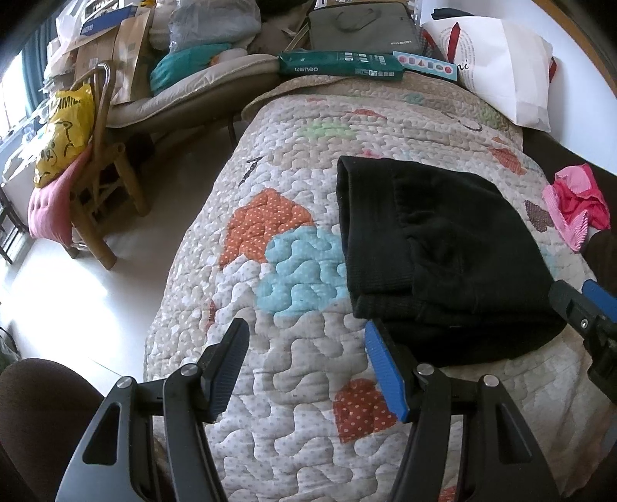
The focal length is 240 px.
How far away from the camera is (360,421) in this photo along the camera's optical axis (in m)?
0.113

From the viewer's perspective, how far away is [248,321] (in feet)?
0.514

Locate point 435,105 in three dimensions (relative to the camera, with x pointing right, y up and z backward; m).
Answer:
(0.351, 0.420, -0.476)

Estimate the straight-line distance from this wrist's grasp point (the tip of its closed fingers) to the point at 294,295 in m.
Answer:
0.039

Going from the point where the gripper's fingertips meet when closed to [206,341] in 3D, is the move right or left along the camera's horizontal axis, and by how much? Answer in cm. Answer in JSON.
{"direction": "left", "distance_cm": 7.0}

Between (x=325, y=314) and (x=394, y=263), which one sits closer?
(x=394, y=263)

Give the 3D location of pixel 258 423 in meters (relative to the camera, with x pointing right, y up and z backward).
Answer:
(-0.029, -0.097, -0.114)

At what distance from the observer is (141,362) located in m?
0.433

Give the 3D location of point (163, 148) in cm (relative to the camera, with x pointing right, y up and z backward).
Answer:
(-82.8, 63.7, -106.9)

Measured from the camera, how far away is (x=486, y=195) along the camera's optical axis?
16.3cm

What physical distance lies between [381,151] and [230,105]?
442mm

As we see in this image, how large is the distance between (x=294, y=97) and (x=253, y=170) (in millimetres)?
321

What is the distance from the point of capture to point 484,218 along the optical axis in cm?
15.6

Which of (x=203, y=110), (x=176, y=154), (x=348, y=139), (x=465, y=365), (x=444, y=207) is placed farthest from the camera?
(x=176, y=154)

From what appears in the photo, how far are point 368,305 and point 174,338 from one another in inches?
5.82

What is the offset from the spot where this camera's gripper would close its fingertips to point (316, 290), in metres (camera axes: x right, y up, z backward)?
(0.006, 0.013, -0.039)

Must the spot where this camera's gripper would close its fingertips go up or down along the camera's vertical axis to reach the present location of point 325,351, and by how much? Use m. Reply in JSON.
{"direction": "down", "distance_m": 0.023}

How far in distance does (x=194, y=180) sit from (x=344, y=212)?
2.796 ft

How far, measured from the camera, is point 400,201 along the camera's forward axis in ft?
0.527

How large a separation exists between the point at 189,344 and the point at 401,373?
0.475 feet

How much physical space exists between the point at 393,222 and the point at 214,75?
0.564 meters

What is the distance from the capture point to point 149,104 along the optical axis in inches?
16.95

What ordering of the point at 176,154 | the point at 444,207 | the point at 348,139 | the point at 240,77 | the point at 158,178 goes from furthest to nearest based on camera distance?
the point at 176,154 → the point at 158,178 → the point at 240,77 → the point at 348,139 → the point at 444,207

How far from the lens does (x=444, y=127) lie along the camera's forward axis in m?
0.334

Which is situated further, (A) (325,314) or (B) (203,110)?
(B) (203,110)

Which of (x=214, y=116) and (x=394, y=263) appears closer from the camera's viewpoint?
(x=394, y=263)

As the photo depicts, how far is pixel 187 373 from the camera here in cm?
7.0
